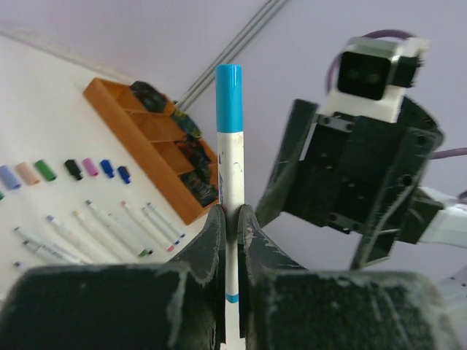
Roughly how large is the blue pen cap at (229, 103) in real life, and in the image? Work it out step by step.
Actual size ≈ 3.0 cm
Opposite edges: (228, 64), (230, 132)
Size in pixels = √((230 − 228)² + (132 − 64)²) = 68 px
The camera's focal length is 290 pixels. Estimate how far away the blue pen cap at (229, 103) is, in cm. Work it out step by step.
Distance = focal length × actual size ÷ size in pixels = 290 × 3.0 ÷ 68 = 12.8 cm
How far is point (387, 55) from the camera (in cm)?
21.1
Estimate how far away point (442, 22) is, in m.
0.70
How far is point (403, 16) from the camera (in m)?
0.73
